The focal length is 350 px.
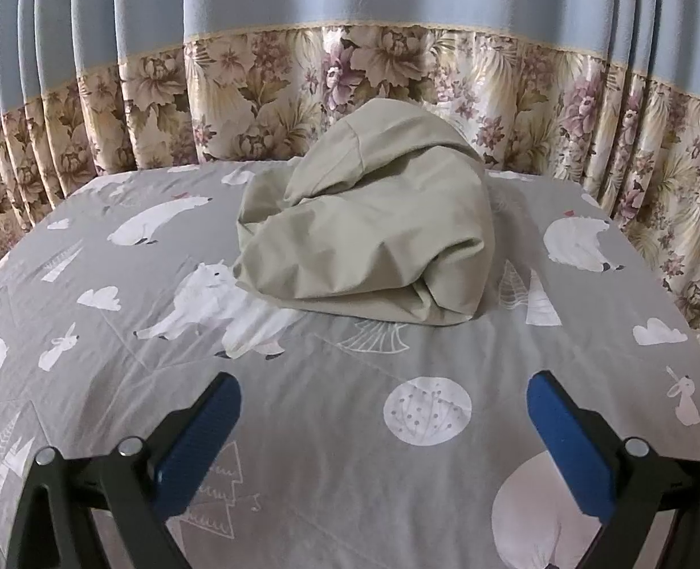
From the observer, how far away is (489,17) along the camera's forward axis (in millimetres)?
404

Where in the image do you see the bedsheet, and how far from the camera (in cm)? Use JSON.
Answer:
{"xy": [324, 466], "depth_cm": 19.4}

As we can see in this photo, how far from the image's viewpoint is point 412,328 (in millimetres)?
275

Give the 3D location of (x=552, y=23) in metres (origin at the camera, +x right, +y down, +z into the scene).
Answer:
(0.354, -0.475, 0.422)

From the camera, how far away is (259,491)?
7.10 inches

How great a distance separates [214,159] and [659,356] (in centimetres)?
73.1

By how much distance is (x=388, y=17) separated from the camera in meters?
0.466

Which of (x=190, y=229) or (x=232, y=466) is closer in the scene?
(x=232, y=466)

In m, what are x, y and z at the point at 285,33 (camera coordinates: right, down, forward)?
(-0.131, -0.460, 0.522)

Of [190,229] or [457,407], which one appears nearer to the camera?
[457,407]

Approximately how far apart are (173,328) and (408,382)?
20.7 cm

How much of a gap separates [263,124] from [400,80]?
0.276 meters

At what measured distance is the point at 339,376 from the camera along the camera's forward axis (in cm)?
24.5

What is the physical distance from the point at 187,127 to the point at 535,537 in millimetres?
860

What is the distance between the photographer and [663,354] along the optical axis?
22.3 centimetres

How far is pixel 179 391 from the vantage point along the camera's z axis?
0.772 feet

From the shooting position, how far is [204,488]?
0.180m

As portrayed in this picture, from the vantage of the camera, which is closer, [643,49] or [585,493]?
[585,493]
